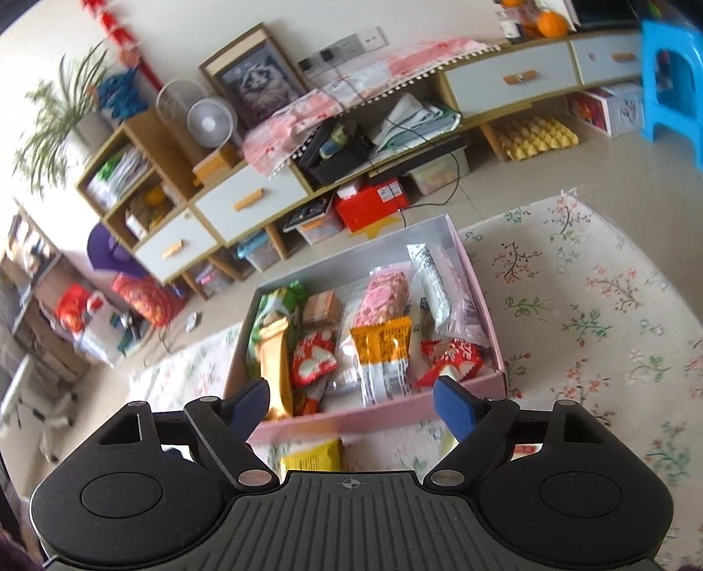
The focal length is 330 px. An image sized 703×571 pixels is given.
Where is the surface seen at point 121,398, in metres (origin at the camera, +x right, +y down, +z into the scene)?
(-1.144, 0.473, 1.279)

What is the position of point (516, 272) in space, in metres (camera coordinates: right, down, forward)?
(0.155, -0.029, 0.283)

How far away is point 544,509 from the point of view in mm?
42

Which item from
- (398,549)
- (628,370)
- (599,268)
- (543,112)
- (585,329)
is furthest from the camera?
(543,112)

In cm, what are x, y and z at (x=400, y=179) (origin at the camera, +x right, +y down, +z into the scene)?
(15.9, -40.9, 103.1)

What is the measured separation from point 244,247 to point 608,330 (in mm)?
1188

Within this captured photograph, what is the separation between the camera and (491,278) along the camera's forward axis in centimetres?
29.5

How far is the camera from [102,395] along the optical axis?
4.662ft

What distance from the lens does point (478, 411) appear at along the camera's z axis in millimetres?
95

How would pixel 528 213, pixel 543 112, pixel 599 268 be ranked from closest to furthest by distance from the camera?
pixel 599 268 < pixel 528 213 < pixel 543 112

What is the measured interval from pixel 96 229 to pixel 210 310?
0.661 m

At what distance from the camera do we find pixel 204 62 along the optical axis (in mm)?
854

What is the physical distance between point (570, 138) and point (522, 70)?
298 mm

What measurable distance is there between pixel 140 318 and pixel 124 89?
3.801ft

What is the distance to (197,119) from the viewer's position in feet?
2.953

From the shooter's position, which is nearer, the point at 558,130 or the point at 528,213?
the point at 528,213

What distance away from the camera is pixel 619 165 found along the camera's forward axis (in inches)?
27.22

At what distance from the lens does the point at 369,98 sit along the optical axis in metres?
0.798

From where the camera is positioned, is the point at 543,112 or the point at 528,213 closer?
the point at 528,213

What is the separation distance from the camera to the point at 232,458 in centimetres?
6.2

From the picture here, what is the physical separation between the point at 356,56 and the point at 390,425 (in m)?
1.170

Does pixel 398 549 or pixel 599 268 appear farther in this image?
pixel 599 268

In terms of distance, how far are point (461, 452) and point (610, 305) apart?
0.240 meters
